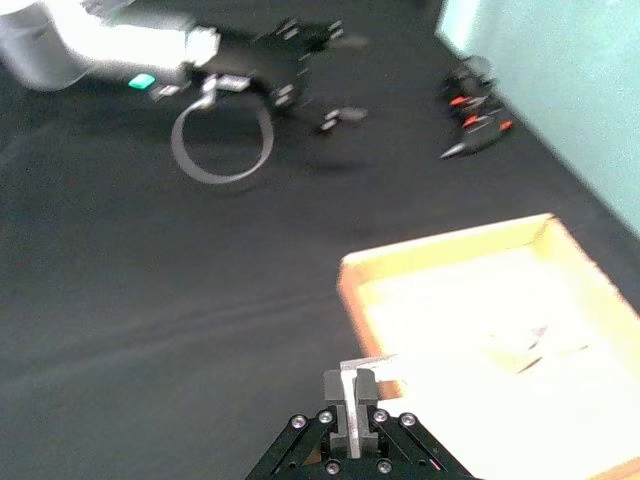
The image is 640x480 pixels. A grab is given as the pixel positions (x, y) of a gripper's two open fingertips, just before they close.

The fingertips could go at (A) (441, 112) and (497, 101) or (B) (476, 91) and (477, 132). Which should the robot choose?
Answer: A

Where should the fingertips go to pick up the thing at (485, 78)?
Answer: [[440, 104], [512, 117]]

